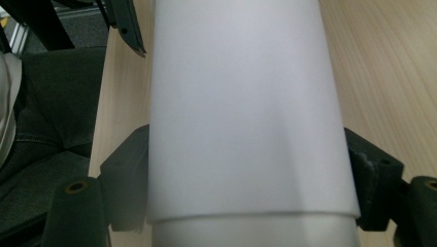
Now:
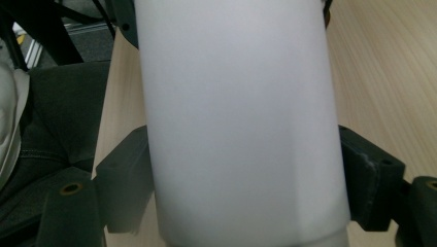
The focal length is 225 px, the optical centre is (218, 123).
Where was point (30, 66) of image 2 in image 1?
[15, 50]
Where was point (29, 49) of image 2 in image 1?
[13, 33]
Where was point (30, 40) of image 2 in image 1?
[14, 24]
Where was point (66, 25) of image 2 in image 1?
[55, 9]
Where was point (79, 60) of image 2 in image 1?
[71, 46]
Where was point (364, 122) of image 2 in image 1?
[345, 110]
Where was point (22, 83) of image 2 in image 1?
[14, 68]
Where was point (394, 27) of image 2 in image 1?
[377, 21]
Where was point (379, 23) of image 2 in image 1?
[364, 17]
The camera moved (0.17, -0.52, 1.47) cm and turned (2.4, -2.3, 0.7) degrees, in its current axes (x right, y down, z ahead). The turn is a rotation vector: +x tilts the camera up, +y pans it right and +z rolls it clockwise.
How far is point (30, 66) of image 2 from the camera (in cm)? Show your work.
In image 1: (15, 50)
Lens distortion: small
With the camera's turn undone = (15, 50) rotated by (-2.4, 2.3, -0.7) degrees = (32, 65)
Disparity in x = 32 - 30 = 2 px, too small to triangulate
Estimated depth ≈ 113.5 cm
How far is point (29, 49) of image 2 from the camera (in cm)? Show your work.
In image 1: (13, 33)
Lens distortion: small
With the camera's turn undone = (13, 33) rotated by (-2.4, 2.3, -0.7) degrees = (31, 49)
Disparity in x = 31 - 29 = 2 px, too small to triangulate
Estimated depth ≈ 119.4 cm
